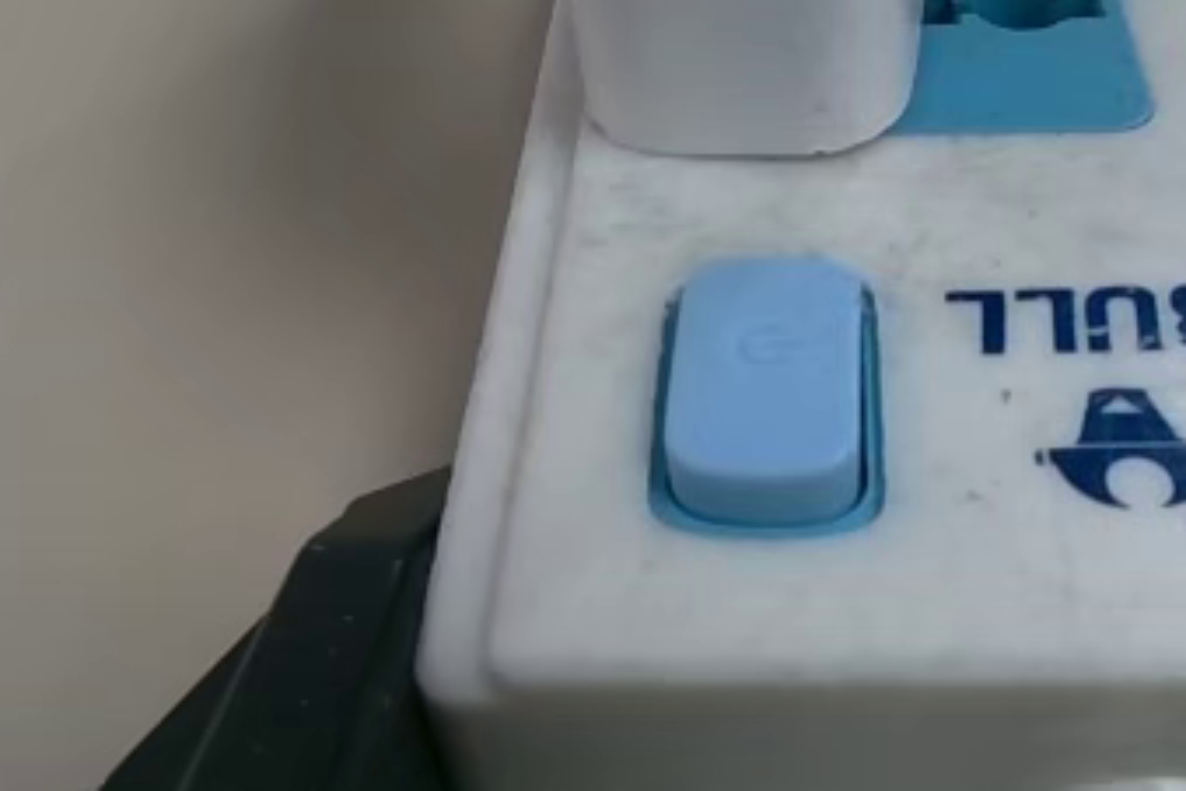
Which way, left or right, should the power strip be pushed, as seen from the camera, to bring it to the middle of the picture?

left

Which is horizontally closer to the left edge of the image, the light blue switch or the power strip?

the light blue switch

